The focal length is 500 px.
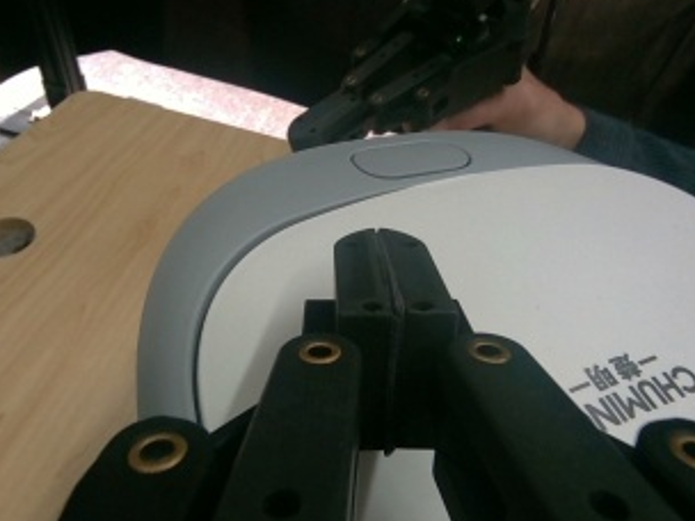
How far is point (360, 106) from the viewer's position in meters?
0.251

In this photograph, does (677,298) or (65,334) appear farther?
(65,334)

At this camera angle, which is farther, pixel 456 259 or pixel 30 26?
pixel 30 26

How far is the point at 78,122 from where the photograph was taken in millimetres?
549

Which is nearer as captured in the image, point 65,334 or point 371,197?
point 371,197

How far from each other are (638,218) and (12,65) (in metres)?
1.568

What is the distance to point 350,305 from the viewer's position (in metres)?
0.081

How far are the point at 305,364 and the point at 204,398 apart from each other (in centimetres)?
2.9

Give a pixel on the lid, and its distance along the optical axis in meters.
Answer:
(554, 282), 0.148 meters

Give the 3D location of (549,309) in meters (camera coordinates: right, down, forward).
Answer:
(0.056, 0.014, 0.140)

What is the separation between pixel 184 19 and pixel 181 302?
1.488m

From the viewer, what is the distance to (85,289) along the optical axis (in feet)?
1.316

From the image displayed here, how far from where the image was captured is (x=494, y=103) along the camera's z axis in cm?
27.3

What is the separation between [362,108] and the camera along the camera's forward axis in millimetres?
250

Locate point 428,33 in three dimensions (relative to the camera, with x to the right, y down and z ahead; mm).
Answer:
(42, -119, 258)

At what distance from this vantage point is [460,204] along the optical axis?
15.5 centimetres

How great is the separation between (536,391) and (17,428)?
1.195 feet

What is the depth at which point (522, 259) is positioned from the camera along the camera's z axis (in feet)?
0.490
